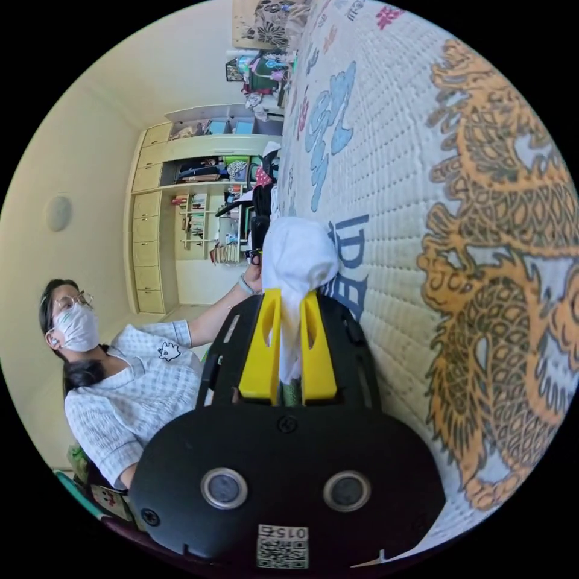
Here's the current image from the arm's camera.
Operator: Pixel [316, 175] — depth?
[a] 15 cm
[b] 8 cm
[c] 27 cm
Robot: [a]
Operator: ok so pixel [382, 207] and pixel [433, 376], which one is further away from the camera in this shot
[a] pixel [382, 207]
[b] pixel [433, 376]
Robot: [a]
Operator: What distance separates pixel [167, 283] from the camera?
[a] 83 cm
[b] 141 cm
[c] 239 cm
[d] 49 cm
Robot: [c]
